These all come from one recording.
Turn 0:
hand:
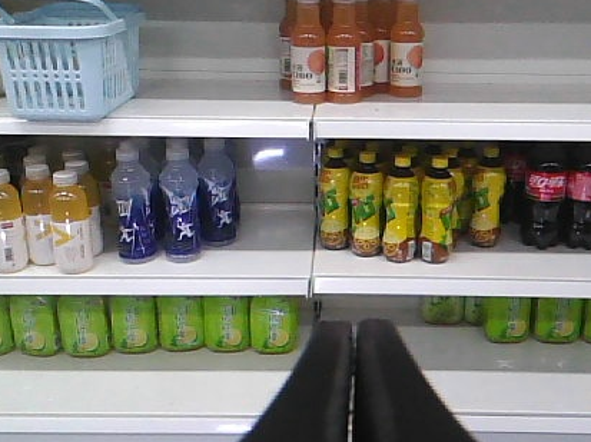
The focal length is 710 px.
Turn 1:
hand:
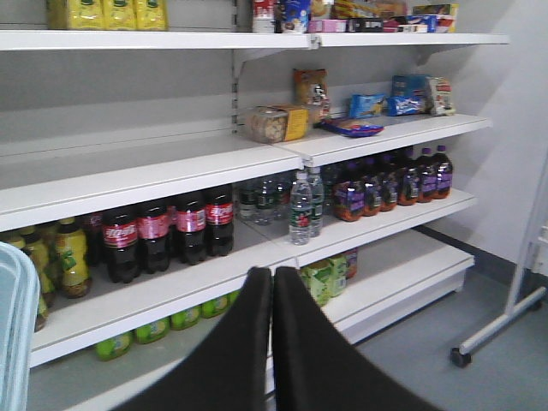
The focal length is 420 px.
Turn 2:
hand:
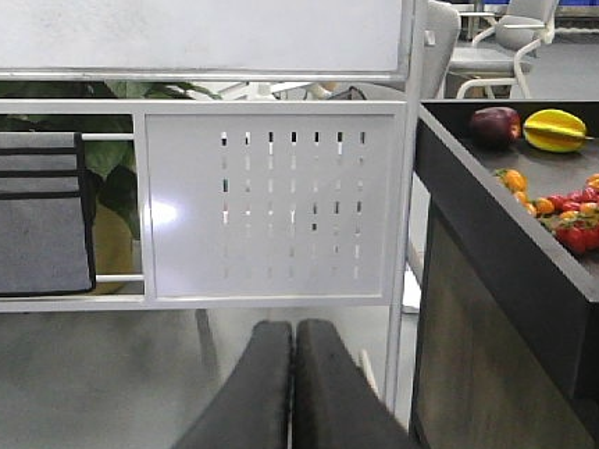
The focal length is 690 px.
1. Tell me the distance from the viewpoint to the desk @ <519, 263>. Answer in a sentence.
The desk @ <519, 263> sits about 74.9 cm away.
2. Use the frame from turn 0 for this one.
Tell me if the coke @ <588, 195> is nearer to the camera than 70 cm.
No.
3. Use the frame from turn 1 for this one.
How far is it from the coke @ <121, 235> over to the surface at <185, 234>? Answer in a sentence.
It's about 16.2 cm.
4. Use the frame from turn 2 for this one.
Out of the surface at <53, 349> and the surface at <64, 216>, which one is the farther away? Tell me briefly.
the surface at <53, 349>
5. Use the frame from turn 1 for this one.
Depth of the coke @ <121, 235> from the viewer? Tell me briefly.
Roughly 100.7 cm.
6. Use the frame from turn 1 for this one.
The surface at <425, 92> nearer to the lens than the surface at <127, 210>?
No.
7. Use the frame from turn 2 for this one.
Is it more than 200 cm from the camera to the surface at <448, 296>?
No.
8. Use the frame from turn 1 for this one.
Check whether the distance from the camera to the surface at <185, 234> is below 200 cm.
Yes.
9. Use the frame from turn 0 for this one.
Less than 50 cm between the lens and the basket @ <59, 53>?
No.
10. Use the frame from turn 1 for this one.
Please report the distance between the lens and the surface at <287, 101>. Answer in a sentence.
That's 144.1 cm.
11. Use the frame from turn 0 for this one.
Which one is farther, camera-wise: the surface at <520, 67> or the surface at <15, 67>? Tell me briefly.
The surface at <520, 67>, I'd say.
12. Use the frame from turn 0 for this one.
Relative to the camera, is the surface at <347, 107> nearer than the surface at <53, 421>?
Yes.
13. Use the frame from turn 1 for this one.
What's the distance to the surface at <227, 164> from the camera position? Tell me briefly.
About 101.9 cm.
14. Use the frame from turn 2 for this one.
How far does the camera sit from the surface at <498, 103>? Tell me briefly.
126.6 cm, roughly.
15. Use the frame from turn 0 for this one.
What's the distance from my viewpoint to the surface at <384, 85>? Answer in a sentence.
That's 119.1 cm.
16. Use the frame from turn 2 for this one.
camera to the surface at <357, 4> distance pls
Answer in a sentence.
The surface at <357, 4> sits about 107.2 cm away.
